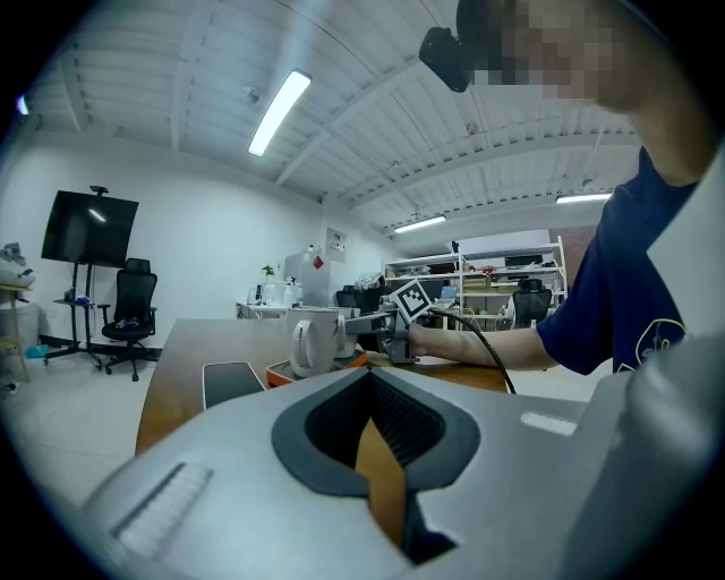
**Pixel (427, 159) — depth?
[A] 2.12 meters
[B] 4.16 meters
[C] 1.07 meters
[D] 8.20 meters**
A

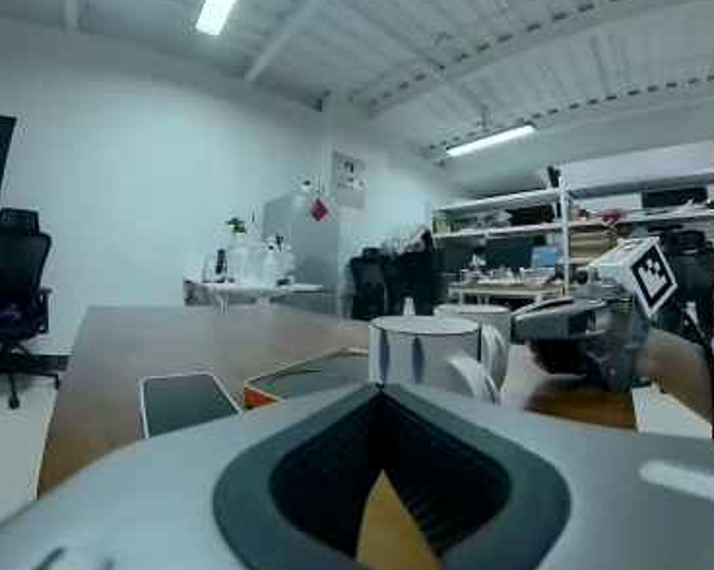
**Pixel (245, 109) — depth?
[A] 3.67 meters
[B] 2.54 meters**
B

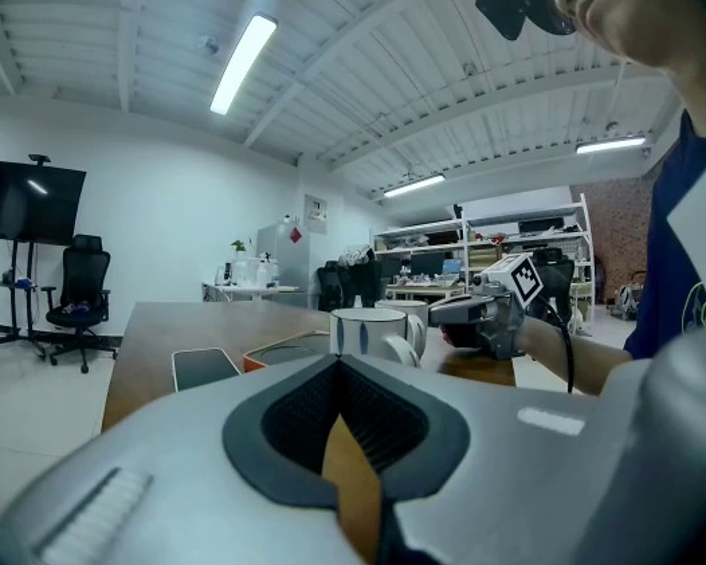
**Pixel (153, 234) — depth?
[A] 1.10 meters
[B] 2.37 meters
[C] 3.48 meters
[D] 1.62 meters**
D

